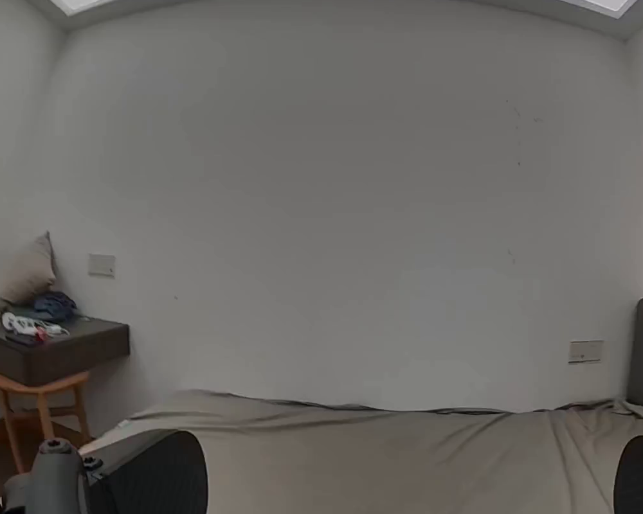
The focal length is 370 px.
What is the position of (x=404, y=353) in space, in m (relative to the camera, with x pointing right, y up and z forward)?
(0.311, -0.375, 1.350)

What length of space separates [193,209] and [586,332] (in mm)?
1741

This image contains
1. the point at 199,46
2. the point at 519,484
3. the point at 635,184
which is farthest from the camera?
the point at 199,46

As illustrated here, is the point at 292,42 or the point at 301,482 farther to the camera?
the point at 292,42

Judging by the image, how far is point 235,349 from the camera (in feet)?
4.772

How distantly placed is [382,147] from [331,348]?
0.813 metres

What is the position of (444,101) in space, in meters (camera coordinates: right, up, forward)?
(0.481, 0.652, 1.359)

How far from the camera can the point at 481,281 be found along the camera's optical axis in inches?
51.65

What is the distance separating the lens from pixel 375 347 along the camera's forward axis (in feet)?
4.488

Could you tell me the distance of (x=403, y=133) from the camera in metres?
1.380

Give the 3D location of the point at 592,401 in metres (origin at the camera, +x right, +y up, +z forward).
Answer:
(1.150, -0.655, 1.204)

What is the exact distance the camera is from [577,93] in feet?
4.140

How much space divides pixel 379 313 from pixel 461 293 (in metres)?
0.331

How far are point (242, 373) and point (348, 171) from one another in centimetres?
91.6

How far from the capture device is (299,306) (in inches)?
55.85

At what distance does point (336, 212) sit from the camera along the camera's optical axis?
140.9 cm

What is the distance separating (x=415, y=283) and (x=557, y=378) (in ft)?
2.462

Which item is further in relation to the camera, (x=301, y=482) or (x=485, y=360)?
(x=485, y=360)

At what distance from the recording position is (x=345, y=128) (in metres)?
1.417

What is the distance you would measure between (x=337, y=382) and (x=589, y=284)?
1.132 metres

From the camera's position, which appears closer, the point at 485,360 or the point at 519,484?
the point at 519,484

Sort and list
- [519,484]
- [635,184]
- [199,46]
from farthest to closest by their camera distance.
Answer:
[199,46] → [635,184] → [519,484]

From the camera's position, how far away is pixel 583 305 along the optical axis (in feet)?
4.053
